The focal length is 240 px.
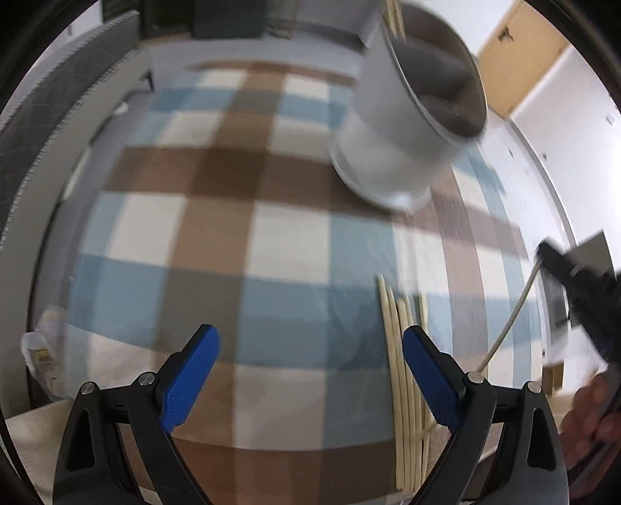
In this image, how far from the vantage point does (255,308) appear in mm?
164

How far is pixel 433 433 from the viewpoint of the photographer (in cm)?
15.6

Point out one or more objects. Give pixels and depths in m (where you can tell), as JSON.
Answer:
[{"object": "white utensil holder", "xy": [403, 128], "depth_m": 0.132}, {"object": "checked cloth", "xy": [240, 218], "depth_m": 0.185}, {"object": "crumpled bag", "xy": [39, 346]}]

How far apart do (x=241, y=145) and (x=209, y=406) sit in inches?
9.06

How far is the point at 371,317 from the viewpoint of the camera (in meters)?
0.181

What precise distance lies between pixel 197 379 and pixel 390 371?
0.143m

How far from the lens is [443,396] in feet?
0.221

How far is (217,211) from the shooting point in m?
0.182

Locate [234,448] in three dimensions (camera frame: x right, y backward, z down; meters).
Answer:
(-0.053, -0.126, 0.128)

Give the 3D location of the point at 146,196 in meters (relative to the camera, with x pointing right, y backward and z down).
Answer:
(-0.146, -0.171, -0.061)

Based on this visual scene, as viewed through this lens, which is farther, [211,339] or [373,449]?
[373,449]

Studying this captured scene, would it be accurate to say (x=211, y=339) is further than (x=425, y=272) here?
No

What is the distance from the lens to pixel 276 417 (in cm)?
14.1

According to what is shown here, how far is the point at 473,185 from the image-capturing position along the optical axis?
0.939 ft

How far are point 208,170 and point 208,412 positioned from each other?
199 mm

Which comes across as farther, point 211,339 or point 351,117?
point 351,117

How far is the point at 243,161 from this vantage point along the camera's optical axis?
0.205 metres

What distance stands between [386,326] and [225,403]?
0.134m
